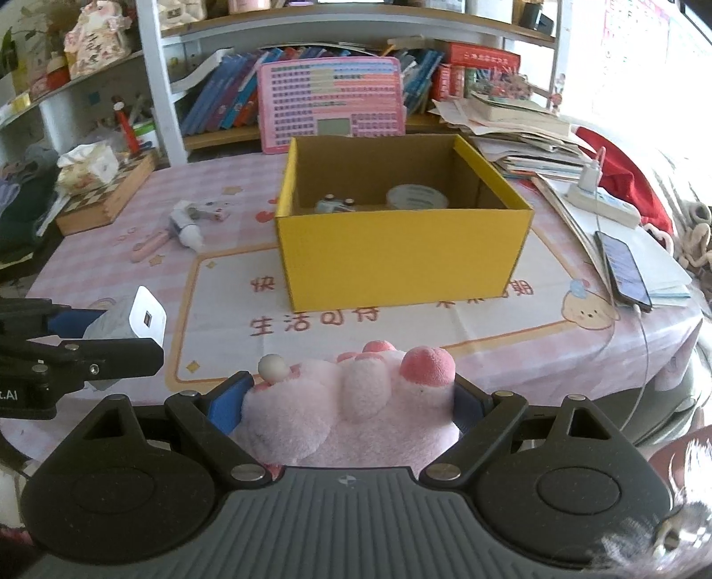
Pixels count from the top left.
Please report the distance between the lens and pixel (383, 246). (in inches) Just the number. 11.6
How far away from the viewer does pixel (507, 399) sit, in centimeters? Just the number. 8.7
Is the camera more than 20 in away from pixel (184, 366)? no
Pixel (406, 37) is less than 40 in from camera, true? yes
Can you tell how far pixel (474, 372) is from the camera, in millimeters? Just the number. 293
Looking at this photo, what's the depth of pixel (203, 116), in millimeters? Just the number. 682
